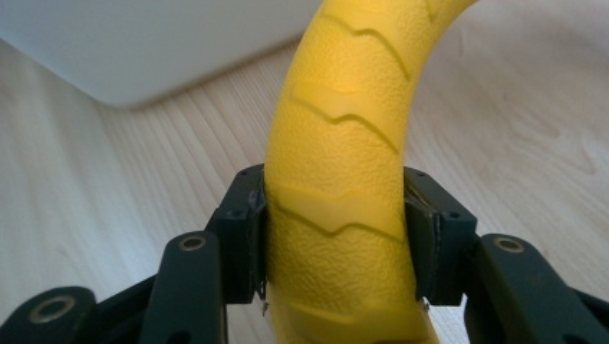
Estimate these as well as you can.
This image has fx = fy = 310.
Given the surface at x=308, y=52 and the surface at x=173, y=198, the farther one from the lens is the surface at x=173, y=198.
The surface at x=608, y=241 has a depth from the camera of 0.155 meters.
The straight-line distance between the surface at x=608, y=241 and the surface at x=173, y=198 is 0.239 meters.
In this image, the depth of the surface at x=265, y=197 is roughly 0.082 meters.
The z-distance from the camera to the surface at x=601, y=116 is 0.174 meters.
